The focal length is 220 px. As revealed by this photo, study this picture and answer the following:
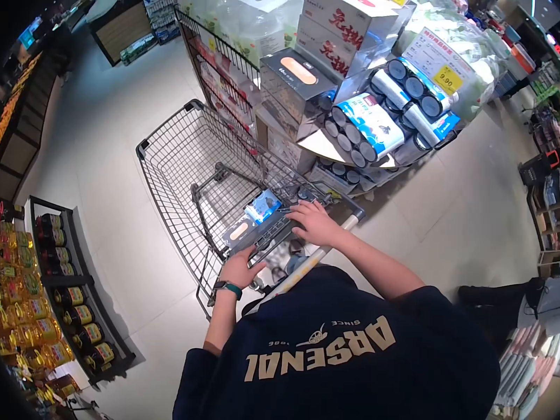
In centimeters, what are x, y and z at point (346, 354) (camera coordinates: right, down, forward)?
(8.0, 18.2, 21.6)

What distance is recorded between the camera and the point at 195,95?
1585mm

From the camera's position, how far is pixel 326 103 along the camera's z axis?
0.48m

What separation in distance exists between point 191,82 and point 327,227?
5.995ft

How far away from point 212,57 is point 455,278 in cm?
223.9

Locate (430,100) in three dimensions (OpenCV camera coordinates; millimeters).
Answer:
(315, -237, 333)

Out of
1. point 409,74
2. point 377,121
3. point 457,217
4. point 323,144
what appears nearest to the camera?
point 409,74

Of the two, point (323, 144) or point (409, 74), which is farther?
point (323, 144)

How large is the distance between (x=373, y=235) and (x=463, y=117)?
121.2 cm

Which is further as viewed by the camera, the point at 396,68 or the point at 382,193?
the point at 382,193

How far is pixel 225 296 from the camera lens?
0.45 meters

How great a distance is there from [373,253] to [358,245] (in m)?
0.04

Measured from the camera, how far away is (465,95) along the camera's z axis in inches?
12.80

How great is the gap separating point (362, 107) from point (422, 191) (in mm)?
1435

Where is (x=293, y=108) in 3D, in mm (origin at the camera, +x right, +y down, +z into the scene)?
(25, -212, 413)

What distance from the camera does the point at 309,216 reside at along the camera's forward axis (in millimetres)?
523

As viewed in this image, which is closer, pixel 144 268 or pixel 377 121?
pixel 377 121

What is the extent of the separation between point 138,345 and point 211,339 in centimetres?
141.4

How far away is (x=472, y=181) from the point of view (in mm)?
1492

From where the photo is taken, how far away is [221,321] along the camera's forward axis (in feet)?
1.41

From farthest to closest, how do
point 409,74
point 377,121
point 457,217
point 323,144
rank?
point 457,217, point 323,144, point 377,121, point 409,74

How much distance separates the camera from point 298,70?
0.37 metres

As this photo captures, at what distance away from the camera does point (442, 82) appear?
0.30 meters
